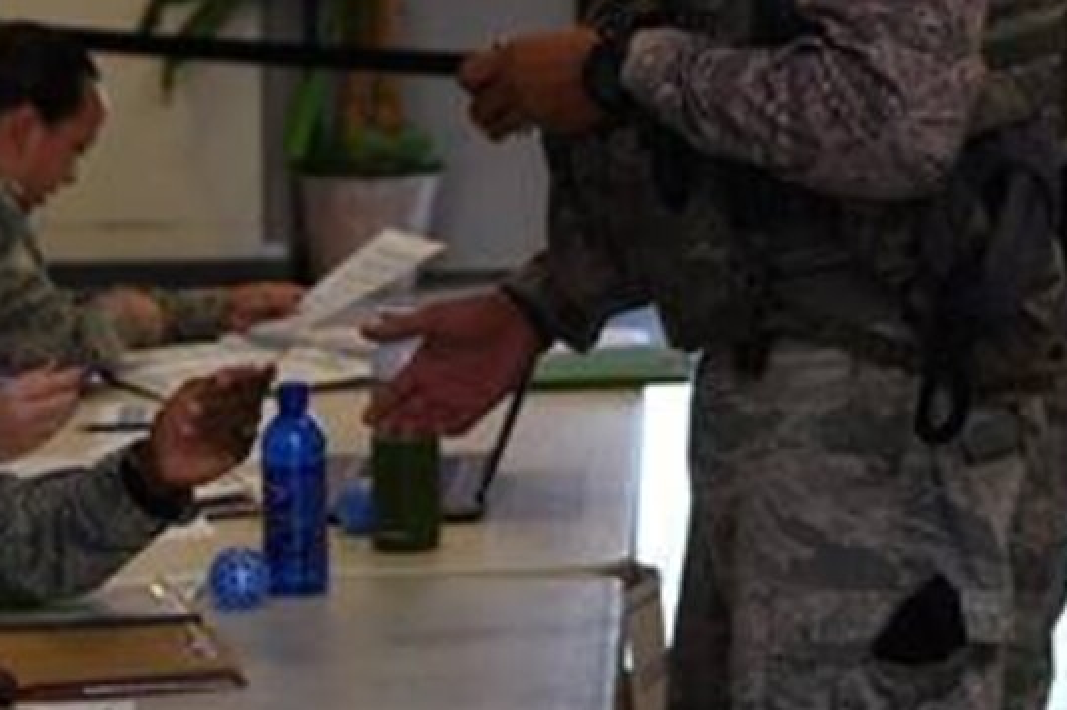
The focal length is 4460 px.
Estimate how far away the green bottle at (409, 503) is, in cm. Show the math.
Edges: (405, 437), (405, 555)
Real span ≈ 12.1 cm
Span in pixels = 555 − 437 = 118 px
Distance = focal length × real span ÷ span in pixels = 4460 × 12.1 ÷ 118 = 457.3 cm
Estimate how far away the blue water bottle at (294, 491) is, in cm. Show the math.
Edges: (290, 381), (298, 599)
Real span ≈ 21.1 cm
Span in pixels = √((298 − 290)² + (599 − 381)²) = 218 px
Distance = focal length × real span ÷ span in pixels = 4460 × 21.1 ÷ 218 = 431.7 cm
